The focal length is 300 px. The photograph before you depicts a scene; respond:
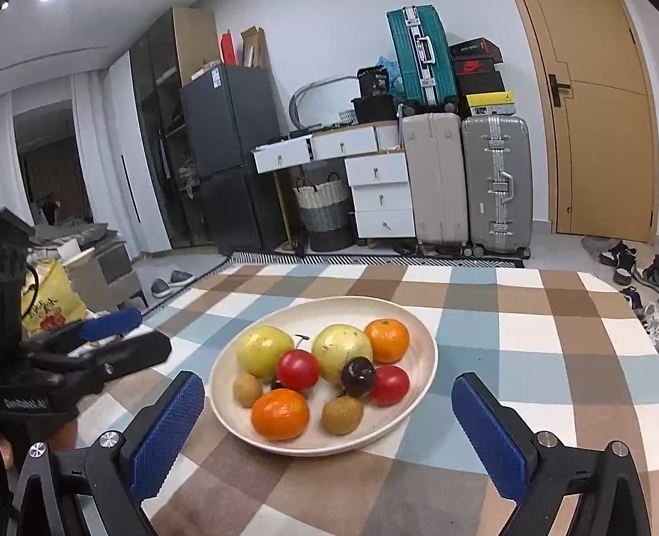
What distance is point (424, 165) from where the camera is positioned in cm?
171.6

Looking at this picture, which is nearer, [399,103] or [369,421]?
[369,421]

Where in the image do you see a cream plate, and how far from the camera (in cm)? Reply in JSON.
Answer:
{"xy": [417, 340], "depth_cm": 30.0}

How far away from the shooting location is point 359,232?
2127mm

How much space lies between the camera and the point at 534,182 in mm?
1813

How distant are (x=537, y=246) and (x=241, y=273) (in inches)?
77.54

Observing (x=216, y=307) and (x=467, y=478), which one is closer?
(x=467, y=478)

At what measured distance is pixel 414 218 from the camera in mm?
1904

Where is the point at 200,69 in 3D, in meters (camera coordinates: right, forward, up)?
(-1.237, 2.262, 1.959)

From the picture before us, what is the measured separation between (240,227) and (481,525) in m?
2.58

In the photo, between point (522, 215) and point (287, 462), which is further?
point (522, 215)

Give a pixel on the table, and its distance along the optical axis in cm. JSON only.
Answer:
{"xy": [559, 370], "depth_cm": 22.6}

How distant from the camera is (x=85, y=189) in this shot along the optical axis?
3.02 meters

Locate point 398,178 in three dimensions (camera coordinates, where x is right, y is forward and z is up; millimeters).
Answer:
(438, 1834, 576)

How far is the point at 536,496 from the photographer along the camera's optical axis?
0.131ft

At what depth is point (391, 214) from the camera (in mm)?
1966

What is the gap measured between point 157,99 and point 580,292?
3.66 meters

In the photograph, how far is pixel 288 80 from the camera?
2.30 meters

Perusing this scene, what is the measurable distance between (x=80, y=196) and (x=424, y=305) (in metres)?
4.60
